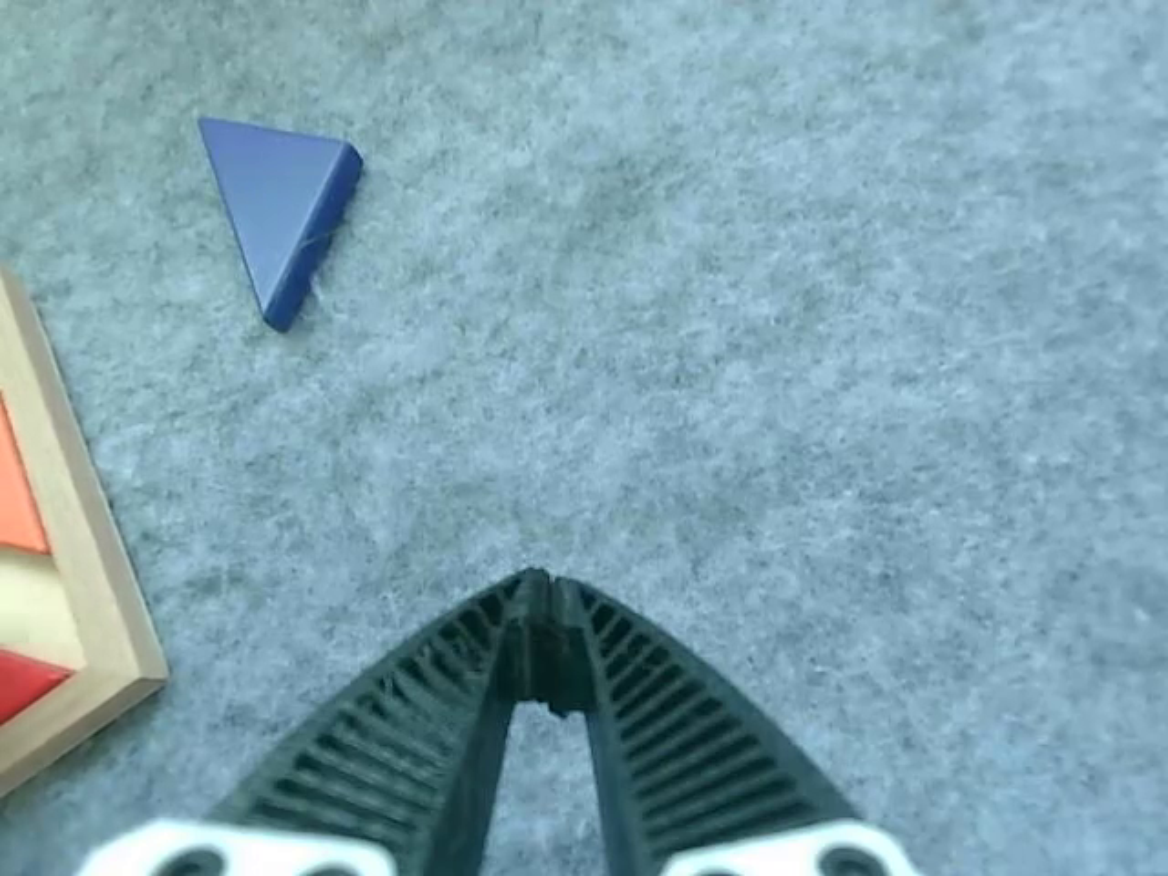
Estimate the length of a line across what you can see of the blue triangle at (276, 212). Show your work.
Actual size ≈ 3.0 cm
Opposite edges: (231, 228), (356, 186)
Size in the image = √((356 − 231)² + (228 − 186)²) = 132 px
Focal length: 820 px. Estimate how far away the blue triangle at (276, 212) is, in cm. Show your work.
Depth = focal length × actual size ÷ size in the image = 820 × 3.0 ÷ 132 = 18.6 cm
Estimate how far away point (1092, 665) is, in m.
0.133
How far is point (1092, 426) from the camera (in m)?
0.144
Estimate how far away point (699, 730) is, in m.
0.092
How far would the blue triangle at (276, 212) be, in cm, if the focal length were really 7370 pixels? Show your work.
Depth = focal length × actual size ÷ size in the image = 7370 × 3.0 ÷ 132 = 167.5 cm
